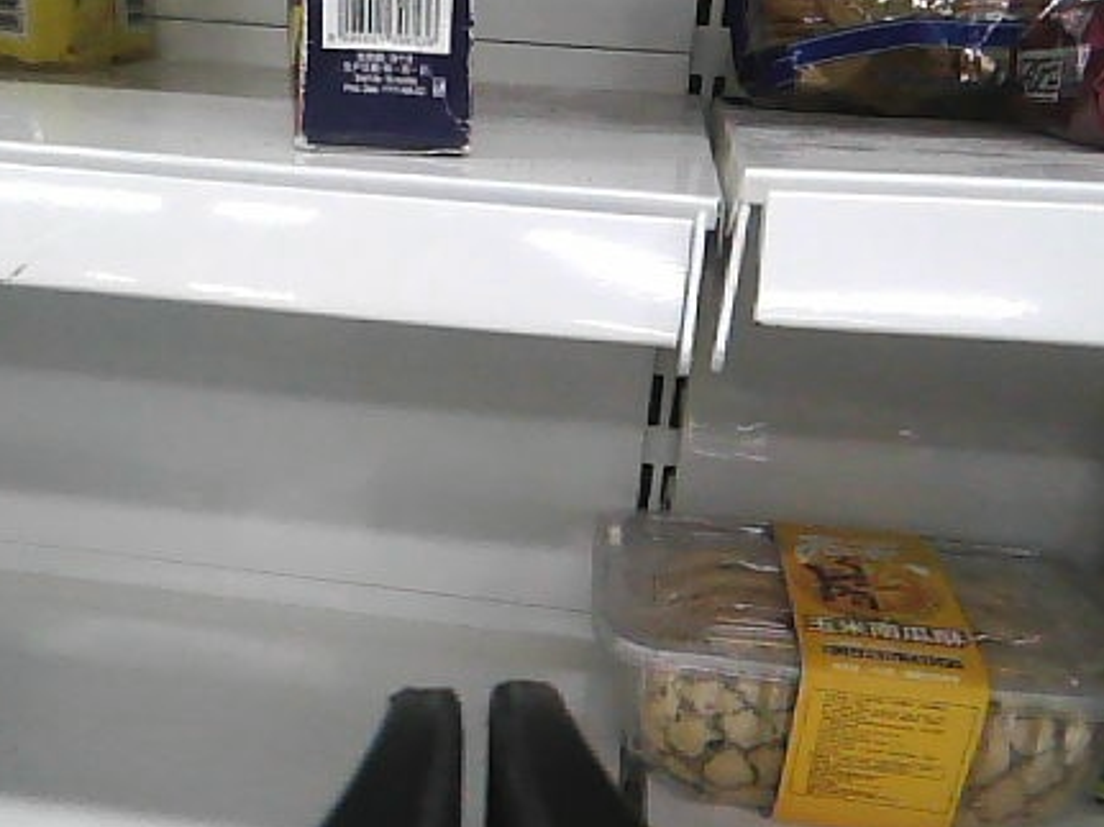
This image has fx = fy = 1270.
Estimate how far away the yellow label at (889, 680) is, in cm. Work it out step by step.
Actual size: about 7.1 cm
Edge pixels: (804, 680), (988, 682)
Size in the image = sqrt((988 - 804)^2 + (682 - 680)^2) = 184 px
Depth = focal length * actual size / size in the image = 1270 * 7.1 / 184 = 49.0 cm
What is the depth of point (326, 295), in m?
0.292
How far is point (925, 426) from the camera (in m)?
0.635
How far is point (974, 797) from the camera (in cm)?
53.8
